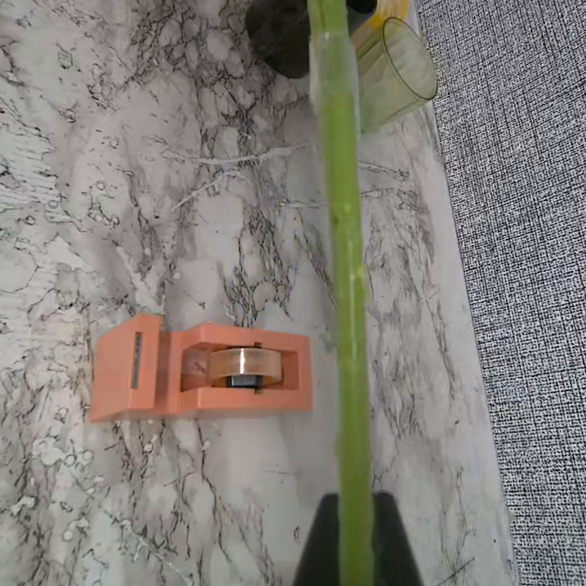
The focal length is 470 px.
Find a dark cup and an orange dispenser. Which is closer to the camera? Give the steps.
Dark cup: at (278, 13), depth ≈ 42.0 cm
Orange dispenser: at (208, 370), depth ≈ 26.6 cm
Compare the depths: 26.6 < 42.0
Closer to the camera: orange dispenser
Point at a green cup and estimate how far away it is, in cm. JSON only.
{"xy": [396, 68], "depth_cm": 47.6}
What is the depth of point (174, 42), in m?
0.390
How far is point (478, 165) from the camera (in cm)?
66.0
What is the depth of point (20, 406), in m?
0.244
